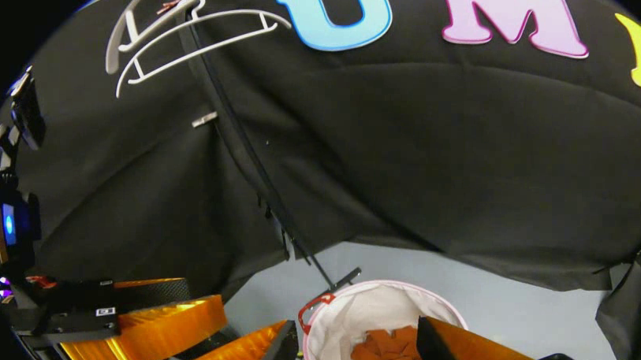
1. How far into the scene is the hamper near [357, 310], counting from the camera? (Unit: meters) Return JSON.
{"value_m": 0.592}
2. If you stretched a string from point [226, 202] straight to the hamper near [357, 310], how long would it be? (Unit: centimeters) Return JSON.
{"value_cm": 79.3}
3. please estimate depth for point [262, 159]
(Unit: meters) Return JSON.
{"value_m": 1.029}
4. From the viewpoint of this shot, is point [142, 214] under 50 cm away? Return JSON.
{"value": false}
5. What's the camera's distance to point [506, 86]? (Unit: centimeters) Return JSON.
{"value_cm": 41.0}
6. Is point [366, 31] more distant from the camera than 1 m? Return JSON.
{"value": false}
